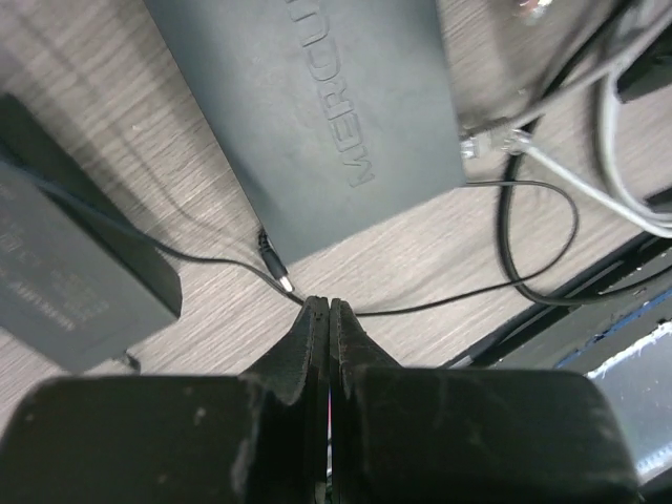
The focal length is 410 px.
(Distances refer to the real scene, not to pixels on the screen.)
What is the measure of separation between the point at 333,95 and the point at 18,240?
0.129 metres

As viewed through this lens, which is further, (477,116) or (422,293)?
(422,293)

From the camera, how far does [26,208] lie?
0.143 meters

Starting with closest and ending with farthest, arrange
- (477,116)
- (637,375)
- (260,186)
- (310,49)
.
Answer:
1. (310,49)
2. (260,186)
3. (477,116)
4. (637,375)

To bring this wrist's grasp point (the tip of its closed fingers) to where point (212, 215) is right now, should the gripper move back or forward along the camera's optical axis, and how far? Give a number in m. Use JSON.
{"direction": "forward", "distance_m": 0.054}

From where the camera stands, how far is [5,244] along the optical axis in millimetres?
147

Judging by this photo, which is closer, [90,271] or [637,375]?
[90,271]

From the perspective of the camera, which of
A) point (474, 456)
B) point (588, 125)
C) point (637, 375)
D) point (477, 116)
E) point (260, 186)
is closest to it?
point (474, 456)

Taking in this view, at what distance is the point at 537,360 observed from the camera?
0.371m

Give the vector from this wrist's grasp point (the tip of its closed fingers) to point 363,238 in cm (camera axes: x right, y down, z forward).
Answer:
(1.9, -2.7, 9.0)

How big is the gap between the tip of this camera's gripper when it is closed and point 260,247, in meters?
0.082

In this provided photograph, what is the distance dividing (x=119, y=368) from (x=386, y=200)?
0.567ft

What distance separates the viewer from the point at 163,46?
159mm

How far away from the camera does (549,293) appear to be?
325mm

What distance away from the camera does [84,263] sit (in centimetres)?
16.0

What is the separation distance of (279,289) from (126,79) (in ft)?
0.422

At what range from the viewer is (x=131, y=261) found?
0.567ft

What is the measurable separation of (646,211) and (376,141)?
0.749ft

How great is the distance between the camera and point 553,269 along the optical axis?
309 millimetres

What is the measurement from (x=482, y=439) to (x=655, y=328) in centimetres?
48.0

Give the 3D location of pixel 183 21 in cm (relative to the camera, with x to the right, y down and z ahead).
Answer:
(-5.1, -7.7, 13.6)

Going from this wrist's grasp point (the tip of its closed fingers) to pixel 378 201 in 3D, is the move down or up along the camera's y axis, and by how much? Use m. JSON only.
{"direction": "up", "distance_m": 0.043}

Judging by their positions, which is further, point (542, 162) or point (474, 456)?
point (542, 162)

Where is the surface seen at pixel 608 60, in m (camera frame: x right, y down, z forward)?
(0.137, -0.098, 0.205)

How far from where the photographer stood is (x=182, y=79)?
167 millimetres

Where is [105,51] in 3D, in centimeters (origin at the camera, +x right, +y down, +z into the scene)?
(-8.8, -7.7, 15.4)

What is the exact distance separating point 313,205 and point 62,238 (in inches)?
3.89
